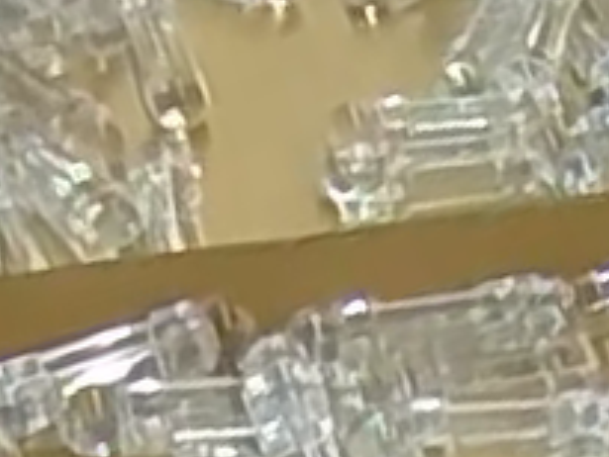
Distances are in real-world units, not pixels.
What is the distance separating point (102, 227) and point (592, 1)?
232mm

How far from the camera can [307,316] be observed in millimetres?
559

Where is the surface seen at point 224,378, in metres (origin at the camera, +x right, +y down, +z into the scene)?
(-0.024, 0.045, 0.545)

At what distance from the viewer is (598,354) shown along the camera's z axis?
1.899ft

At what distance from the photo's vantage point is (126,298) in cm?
56.0

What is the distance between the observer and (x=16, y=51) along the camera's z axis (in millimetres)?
685

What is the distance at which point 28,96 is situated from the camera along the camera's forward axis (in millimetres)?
678

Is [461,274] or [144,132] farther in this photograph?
[144,132]

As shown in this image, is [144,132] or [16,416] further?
[144,132]

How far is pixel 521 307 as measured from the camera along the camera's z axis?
57.6 centimetres

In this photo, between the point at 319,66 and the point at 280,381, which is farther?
the point at 319,66

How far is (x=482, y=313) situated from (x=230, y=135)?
0.560ft

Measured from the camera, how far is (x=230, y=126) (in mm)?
714

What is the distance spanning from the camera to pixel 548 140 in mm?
670

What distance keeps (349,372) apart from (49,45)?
20.2 centimetres

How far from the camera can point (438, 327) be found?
0.573m

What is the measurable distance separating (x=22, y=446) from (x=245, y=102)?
0.213m

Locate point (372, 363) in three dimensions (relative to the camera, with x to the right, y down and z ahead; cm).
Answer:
(2.2, 4.2, 56.4)

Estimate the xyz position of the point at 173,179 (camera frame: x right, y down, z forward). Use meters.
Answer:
(-0.046, -0.018, 0.648)

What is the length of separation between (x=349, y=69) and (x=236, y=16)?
0.174 feet

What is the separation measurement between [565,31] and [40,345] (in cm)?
27.6
